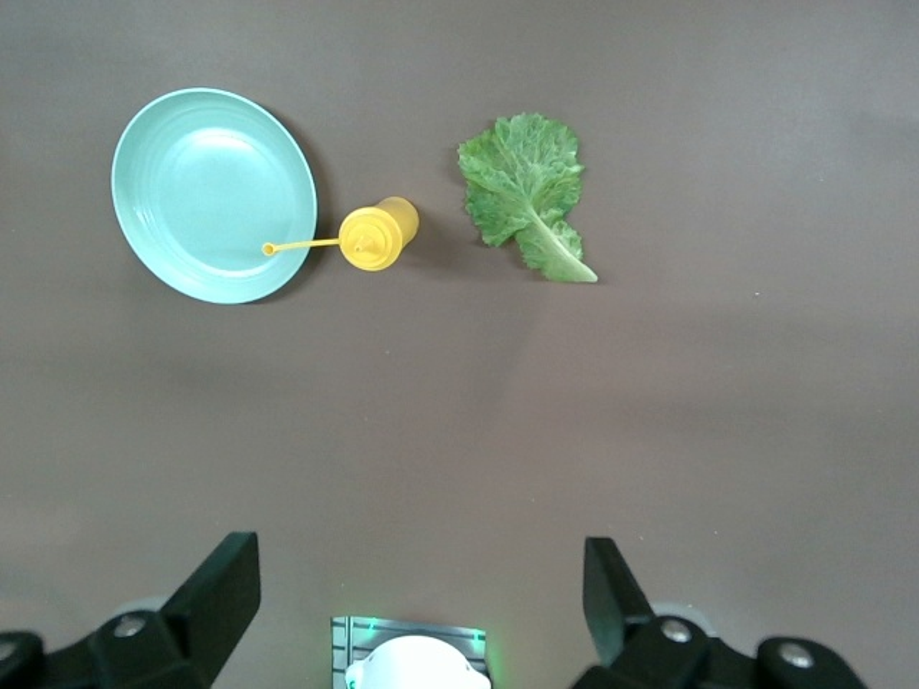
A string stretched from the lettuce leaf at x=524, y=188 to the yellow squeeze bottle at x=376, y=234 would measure 6.8 in.
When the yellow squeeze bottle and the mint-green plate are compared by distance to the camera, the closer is the yellow squeeze bottle.
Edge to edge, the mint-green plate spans 7.8 in.
